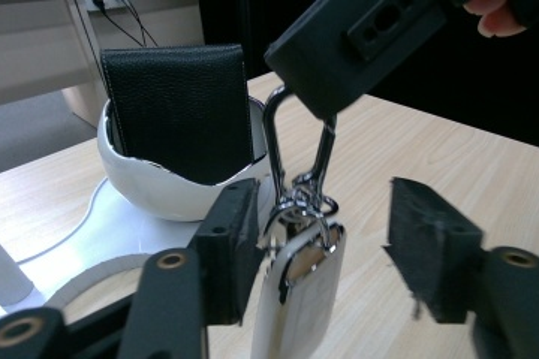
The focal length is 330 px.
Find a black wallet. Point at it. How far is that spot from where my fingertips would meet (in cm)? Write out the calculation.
Where the fingertips would meet: at (327, 201), depth: about 11.4 cm
Black wallet: at (177, 86), depth: about 23.4 cm
Forward = object depth - fingertip depth = 23.4 - 11.4 = 12.0 cm
Right of the fingertips: about -9.8 cm
Down from the fingertips: about -7.5 cm
Distance = sqrt(forward^2 + right^2 + down^2) = sqrt(12.0^2 + (-9.8)^2 + (-7.5)^2) = 17.2 cm
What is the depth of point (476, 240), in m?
0.072
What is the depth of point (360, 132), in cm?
42.6
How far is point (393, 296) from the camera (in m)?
0.235
